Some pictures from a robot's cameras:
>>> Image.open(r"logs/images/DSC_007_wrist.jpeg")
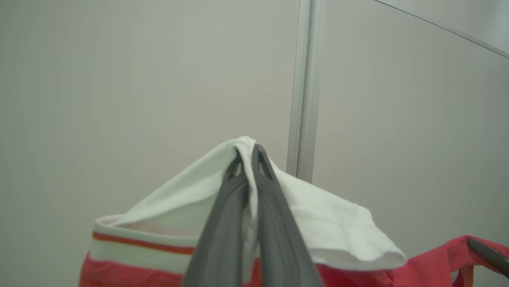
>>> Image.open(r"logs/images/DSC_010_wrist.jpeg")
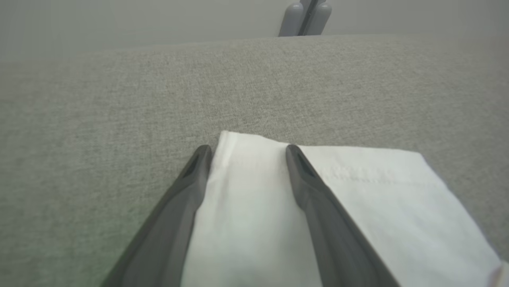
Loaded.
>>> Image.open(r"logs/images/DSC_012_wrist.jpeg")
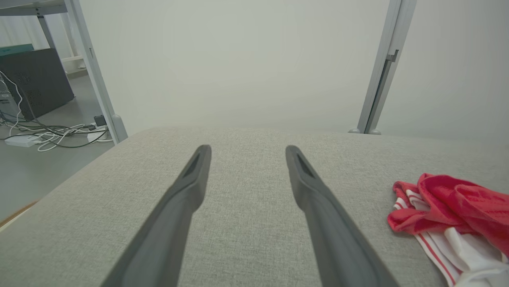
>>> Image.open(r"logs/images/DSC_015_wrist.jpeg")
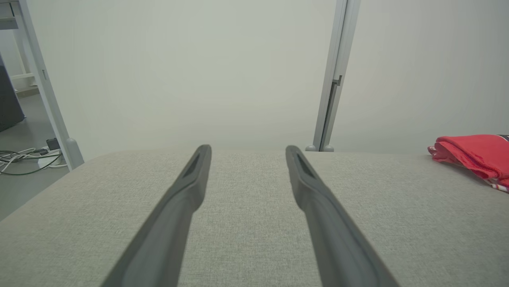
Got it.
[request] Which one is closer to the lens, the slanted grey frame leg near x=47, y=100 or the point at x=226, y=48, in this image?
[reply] the point at x=226, y=48
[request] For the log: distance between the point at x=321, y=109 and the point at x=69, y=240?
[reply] 714 mm
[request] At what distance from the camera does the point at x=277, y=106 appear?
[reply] 705 mm
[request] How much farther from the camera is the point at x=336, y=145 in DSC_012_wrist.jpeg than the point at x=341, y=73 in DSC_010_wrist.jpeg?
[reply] 218 mm
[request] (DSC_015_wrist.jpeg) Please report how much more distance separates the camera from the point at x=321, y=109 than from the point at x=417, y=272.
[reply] 512 mm
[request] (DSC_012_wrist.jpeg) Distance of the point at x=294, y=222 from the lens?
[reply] 213 mm
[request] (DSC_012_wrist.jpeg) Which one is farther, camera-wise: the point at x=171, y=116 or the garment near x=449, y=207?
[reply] the point at x=171, y=116
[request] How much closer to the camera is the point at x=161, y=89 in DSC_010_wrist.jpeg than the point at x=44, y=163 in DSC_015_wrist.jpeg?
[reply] 878 mm
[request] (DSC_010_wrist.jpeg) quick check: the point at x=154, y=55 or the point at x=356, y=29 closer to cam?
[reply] the point at x=154, y=55
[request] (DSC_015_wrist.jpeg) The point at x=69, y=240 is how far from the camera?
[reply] 228 mm
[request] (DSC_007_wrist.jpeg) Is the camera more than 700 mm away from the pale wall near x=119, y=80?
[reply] no
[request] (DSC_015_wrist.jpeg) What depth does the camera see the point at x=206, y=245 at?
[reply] 227 mm
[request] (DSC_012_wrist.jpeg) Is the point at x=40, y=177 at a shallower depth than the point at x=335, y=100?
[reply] no
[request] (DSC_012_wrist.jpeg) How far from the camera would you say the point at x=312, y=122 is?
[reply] 717 mm
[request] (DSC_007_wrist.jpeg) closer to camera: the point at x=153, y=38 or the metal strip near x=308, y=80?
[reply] the point at x=153, y=38
